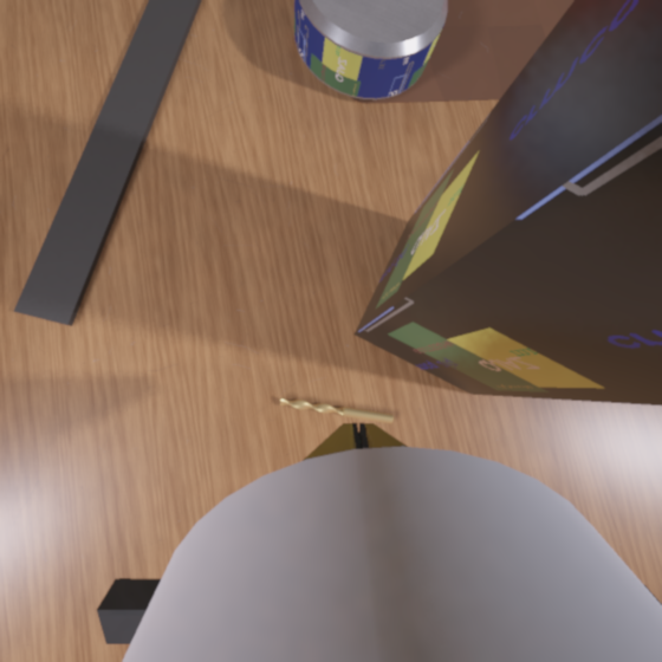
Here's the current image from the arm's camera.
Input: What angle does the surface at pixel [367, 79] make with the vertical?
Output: roughly 0°
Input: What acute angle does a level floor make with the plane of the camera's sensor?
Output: roughly 12°
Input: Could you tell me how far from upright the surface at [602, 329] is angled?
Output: roughly 0°
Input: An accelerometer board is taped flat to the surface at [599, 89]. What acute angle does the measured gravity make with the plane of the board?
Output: roughly 0°
